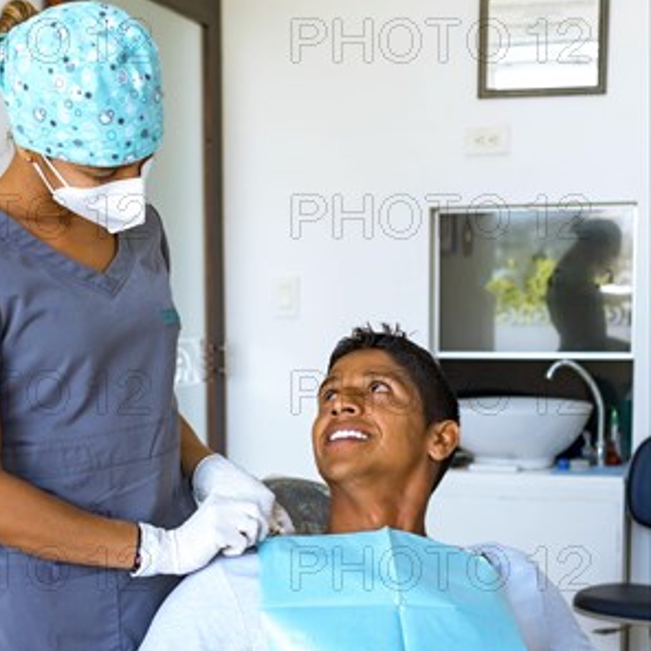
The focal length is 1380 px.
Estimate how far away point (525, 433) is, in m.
3.520
